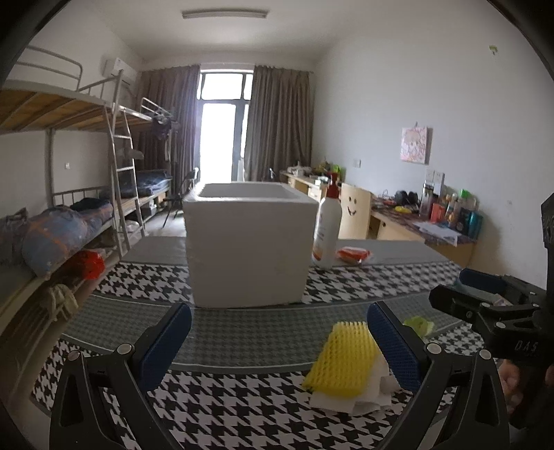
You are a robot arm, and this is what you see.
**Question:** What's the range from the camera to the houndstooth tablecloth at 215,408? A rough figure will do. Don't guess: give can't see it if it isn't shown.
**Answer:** About 151mm

